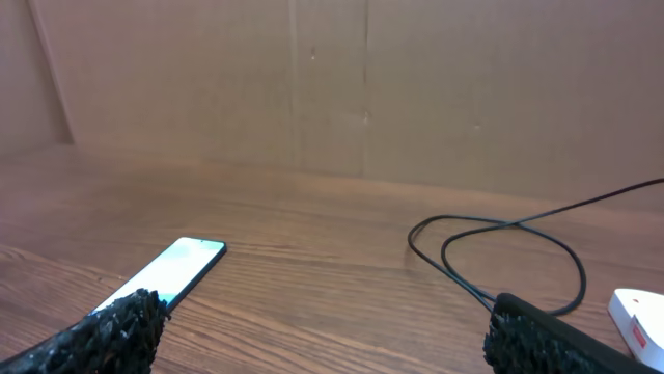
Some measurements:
From the fingertips, the distance to the white adapter comes to 354mm.
In the gripper's forward direction, the gap from the tips to the phone measures 240mm.
